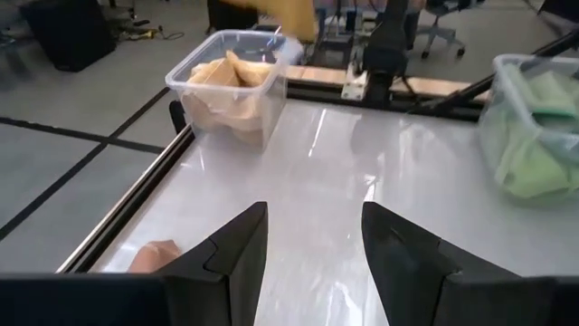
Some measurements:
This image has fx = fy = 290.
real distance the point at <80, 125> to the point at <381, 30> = 246.4 cm
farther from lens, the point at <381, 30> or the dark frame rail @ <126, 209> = The point at <381, 30>
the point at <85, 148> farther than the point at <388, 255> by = 196.0 cm
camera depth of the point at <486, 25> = 343.7 cm
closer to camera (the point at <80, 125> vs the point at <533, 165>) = The point at <533, 165>
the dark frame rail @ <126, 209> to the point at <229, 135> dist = 22.5 cm
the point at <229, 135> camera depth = 58.4 cm
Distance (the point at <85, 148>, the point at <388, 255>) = 245.9 cm
